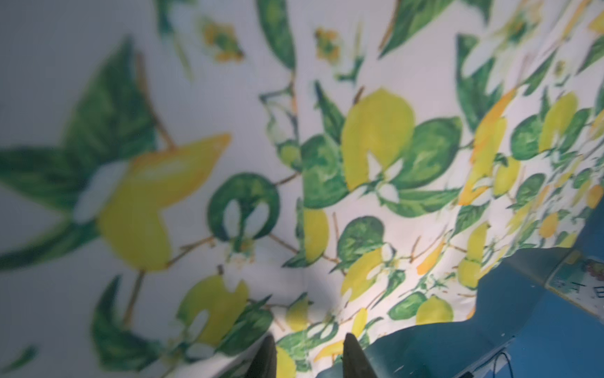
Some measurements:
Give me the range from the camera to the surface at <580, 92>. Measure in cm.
Around 12.5 cm
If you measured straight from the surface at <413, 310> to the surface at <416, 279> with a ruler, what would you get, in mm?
Around 28 mm
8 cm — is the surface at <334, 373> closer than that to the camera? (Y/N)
N
